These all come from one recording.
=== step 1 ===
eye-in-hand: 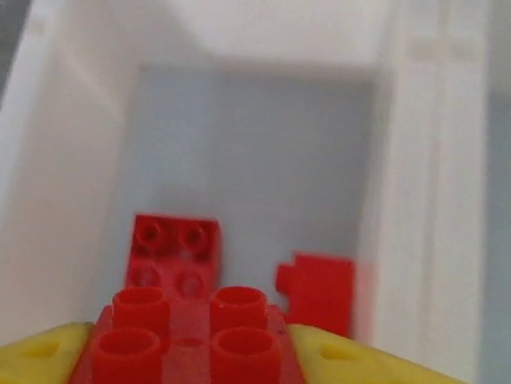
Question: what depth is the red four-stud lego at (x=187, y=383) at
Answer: Roughly 7.1 centimetres.

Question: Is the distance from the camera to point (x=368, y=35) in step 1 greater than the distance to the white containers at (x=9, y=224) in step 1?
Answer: Yes.

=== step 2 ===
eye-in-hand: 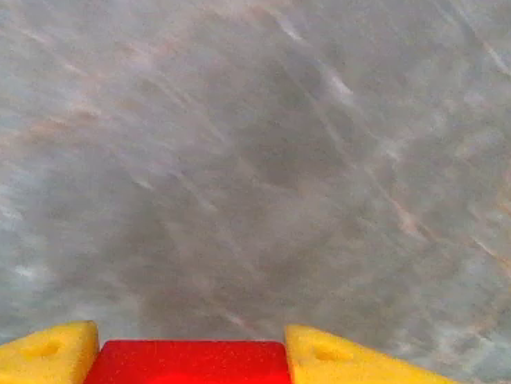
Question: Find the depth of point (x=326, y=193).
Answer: Roughly 11.3 centimetres.

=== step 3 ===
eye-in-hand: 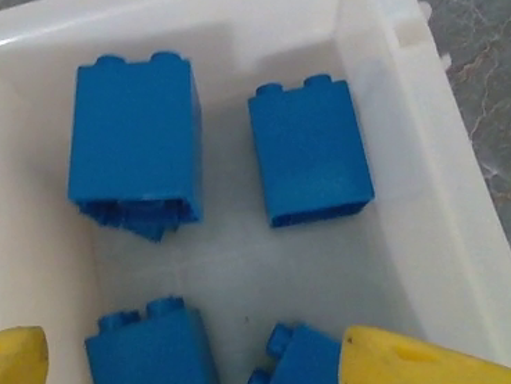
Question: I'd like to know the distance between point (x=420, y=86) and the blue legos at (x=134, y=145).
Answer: Roughly 7.0 centimetres.

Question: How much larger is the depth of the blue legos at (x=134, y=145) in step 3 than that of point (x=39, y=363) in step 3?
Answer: Roughly 4.9 centimetres.

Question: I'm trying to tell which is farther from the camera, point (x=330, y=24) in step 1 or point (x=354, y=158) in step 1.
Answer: Point (x=354, y=158) in step 1.

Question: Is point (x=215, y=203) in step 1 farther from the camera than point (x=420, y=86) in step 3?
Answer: Yes.

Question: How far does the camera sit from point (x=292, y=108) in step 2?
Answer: Roughly 11.1 centimetres.

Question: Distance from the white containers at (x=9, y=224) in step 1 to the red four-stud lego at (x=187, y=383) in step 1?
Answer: Roughly 9.9 centimetres.

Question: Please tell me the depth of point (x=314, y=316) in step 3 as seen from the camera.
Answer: Roughly 18.9 centimetres.

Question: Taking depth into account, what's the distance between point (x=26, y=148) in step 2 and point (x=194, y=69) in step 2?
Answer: Roughly 4.1 centimetres.

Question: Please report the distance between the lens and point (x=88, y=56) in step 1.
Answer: Roughly 18.0 centimetres.

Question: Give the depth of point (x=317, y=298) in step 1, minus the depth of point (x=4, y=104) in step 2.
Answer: 6.1 centimetres.

